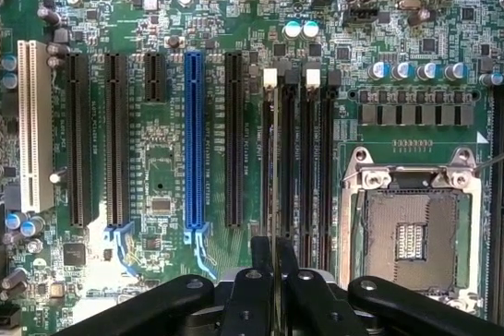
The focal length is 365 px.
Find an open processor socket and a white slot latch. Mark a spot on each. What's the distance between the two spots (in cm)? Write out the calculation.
Open processor socket: pixel (412, 235), depth ≈ 19.6 cm
White slot latch: pixel (268, 78), depth ≈ 17.6 cm
Gap across the image ≈ 11.4 cm
Depth gap = 19.6 − 17.6 = 2.0 cm
Distance = √(gap across the image² + depth gap²) = √(11.4² + 2.0²) = 11.6 cm
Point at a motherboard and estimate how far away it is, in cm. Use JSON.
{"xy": [170, 180], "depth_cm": 19.6}
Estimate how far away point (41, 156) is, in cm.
18.2
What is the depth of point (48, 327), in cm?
19.8
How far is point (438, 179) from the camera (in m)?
0.193
